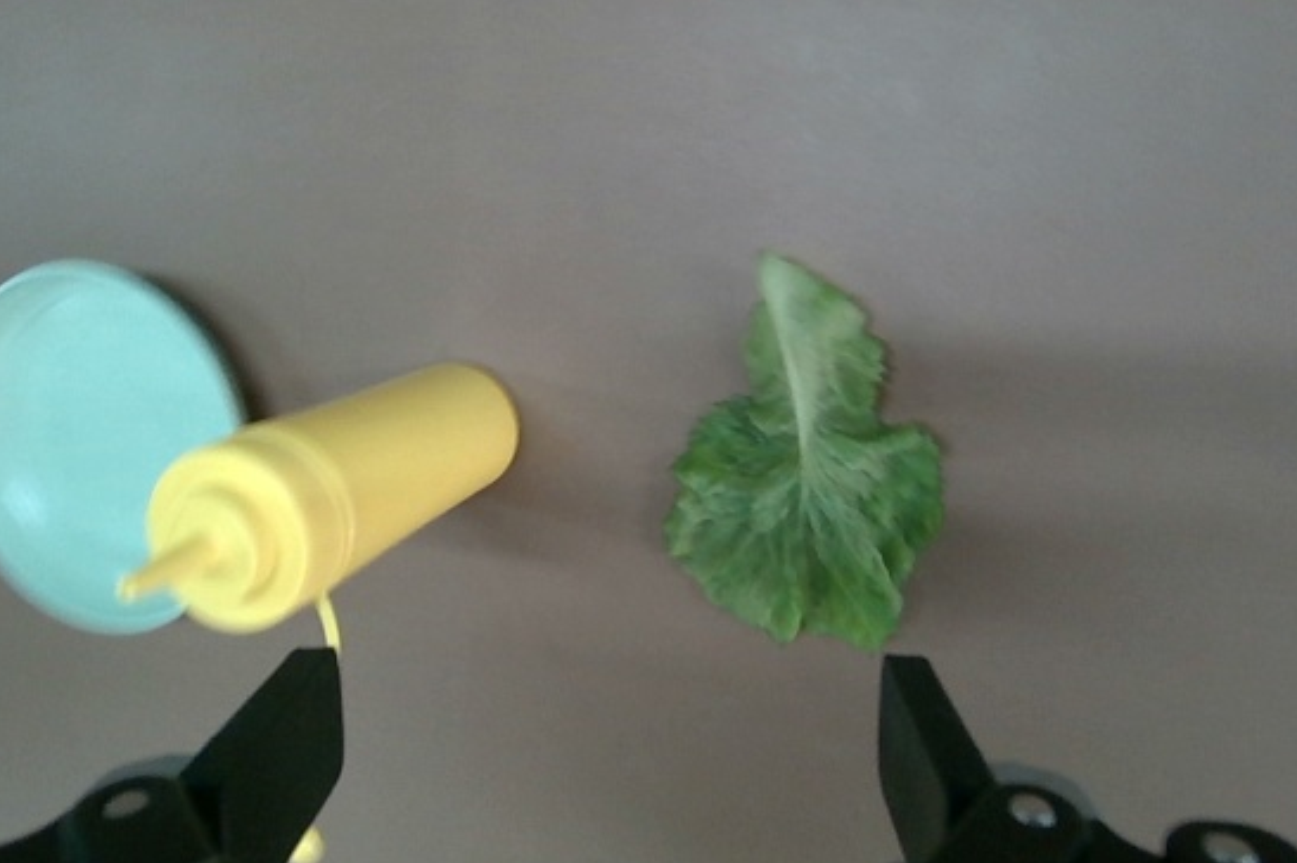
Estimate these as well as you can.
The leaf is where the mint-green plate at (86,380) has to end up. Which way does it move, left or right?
right

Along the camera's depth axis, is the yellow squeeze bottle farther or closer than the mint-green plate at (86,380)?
closer

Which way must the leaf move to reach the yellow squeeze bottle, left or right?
left

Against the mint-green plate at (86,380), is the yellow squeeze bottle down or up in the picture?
down

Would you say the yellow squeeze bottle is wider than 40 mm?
yes

